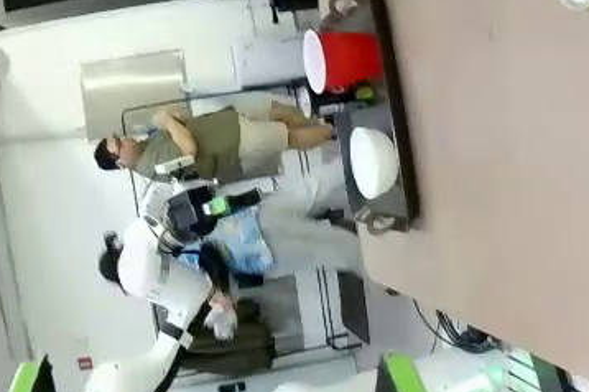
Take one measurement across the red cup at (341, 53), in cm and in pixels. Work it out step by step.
Physical size: about 8.0 cm
Edges: (338, 34), (347, 86)
Apparent size = sqrt((347 - 338)^2 + (86 - 34)^2) = 53 px
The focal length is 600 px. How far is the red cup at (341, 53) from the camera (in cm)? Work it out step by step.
Depth = focal length * physical size / apparent size = 600 * 8.0 / 53 = 90.6 cm
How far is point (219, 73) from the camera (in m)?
4.079
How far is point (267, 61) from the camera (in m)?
4.082
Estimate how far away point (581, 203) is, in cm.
47.3
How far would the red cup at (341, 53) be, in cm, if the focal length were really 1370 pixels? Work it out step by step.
Depth = focal length * physical size / apparent size = 1370 * 8.0 / 53 = 206.8 cm
